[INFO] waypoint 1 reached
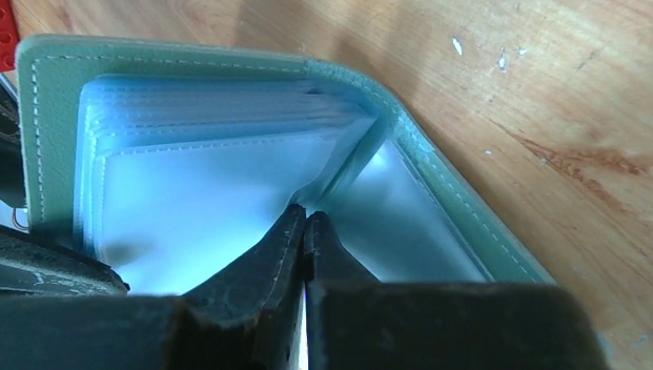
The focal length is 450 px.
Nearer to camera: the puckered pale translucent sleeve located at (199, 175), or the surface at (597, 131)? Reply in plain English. In this photo, of the puckered pale translucent sleeve located at (199, 175) and the surface at (597, 131), the one closer to the camera is the surface at (597, 131).
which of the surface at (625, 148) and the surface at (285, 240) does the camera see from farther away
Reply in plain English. Given the surface at (625, 148) and the surface at (285, 240), the farther one from the lens is the surface at (285, 240).
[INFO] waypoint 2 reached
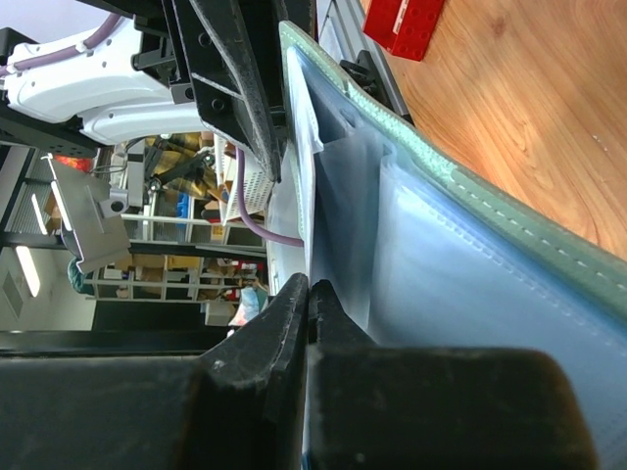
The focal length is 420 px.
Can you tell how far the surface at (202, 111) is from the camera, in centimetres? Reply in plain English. The depth of the surface at (202, 111) is 20.9 cm.
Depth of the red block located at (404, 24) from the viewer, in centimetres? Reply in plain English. The distance from the camera to the red block located at (404, 24) comes out to 37.2 cm.
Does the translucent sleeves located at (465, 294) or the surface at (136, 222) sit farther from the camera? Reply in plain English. In this photo, of the translucent sleeves located at (465, 294) and the surface at (136, 222), the more distant one is the surface at (136, 222).
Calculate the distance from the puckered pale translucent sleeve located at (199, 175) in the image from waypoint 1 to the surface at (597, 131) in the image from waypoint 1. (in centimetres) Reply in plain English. The distance from the puckered pale translucent sleeve located at (199, 175) in the image from waypoint 1 to the surface at (597, 131) in the image from waypoint 1 is 8.6 cm.
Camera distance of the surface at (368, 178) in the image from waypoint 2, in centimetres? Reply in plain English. From where the picture was taken, the surface at (368, 178) in the image from waypoint 2 is about 11.3 cm away.
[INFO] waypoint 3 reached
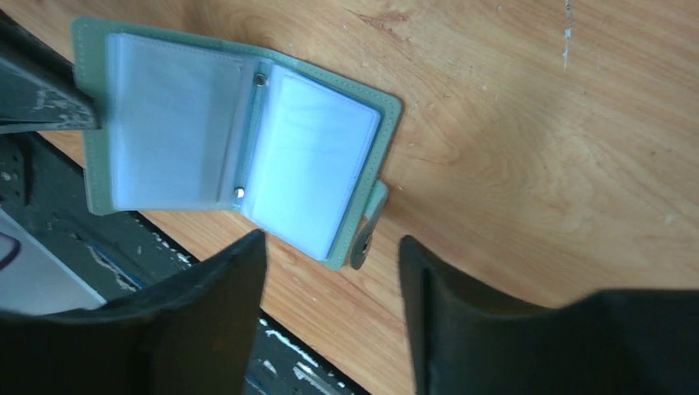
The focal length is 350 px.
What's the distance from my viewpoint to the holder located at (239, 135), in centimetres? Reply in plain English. The camera sees the holder located at (239, 135) at a depth of 19.5 cm.
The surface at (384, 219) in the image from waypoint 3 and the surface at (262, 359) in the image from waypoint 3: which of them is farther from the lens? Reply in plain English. In terms of distance to the camera, between the surface at (384, 219) in the image from waypoint 3 and the surface at (262, 359) in the image from waypoint 3 the larger belongs to the surface at (262, 359) in the image from waypoint 3.
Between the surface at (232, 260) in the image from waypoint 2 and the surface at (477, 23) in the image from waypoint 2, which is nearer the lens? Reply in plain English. For the surface at (477, 23) in the image from waypoint 2 versus the surface at (232, 260) in the image from waypoint 2, closer to the camera is the surface at (477, 23) in the image from waypoint 2.
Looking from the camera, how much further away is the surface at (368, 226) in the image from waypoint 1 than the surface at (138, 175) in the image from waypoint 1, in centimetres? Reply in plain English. Behind the surface at (138, 175) in the image from waypoint 1, at a greater camera distance, sits the surface at (368, 226) in the image from waypoint 1, by 3.3 cm.
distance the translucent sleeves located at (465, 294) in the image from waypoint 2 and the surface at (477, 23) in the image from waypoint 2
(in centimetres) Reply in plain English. The surface at (477, 23) in the image from waypoint 2 lies at a distance from the translucent sleeves located at (465, 294) in the image from waypoint 2 of about 30.3 cm.
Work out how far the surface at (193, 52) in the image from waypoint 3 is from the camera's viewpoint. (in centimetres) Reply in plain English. The estimated depth of the surface at (193, 52) in the image from waypoint 3 from the camera is 16.3 cm.
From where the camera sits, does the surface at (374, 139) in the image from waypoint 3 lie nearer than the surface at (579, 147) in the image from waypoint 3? no
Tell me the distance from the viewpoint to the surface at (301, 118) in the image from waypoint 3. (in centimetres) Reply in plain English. The distance from the camera to the surface at (301, 118) in the image from waypoint 3 is 18.2 cm.
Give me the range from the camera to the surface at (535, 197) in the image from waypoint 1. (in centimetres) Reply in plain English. From where the picture was taken, the surface at (535, 197) in the image from waypoint 1 is about 10.1 cm away.
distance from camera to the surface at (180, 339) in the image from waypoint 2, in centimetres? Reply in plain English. The camera sees the surface at (180, 339) in the image from waypoint 2 at a depth of 443.1 cm.
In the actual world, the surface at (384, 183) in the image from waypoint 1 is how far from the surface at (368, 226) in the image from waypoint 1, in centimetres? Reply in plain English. Measured point to point, the surface at (384, 183) in the image from waypoint 1 and the surface at (368, 226) in the image from waypoint 1 are 1.5 cm apart.
